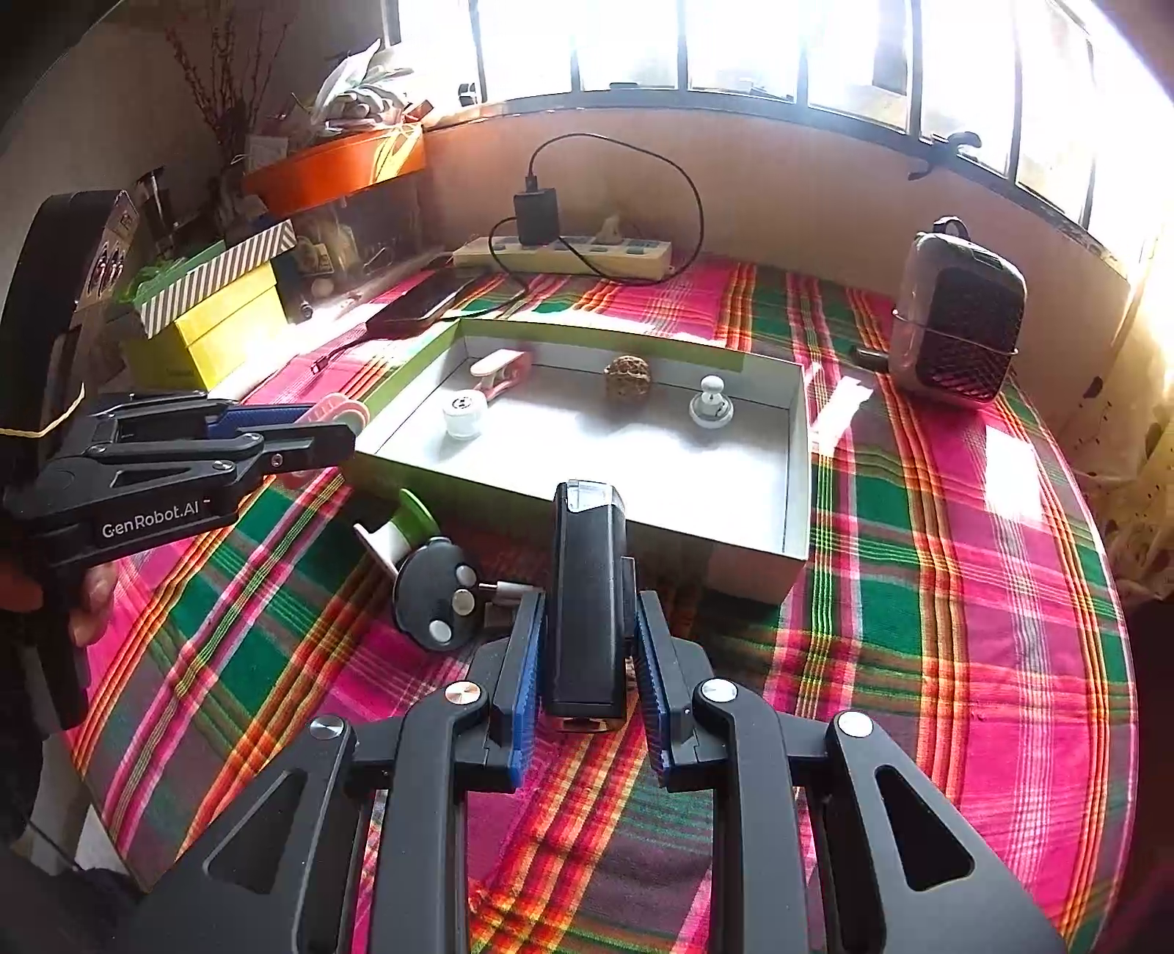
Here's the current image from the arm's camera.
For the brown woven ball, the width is 2.6 cm.
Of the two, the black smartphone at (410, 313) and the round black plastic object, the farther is the black smartphone.
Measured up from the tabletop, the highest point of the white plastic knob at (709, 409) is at 3.4 cm.
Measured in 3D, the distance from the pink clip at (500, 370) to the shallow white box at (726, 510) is 16.6 cm.
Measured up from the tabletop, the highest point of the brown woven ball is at 3.1 cm.
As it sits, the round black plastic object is 3.0 cm tall.
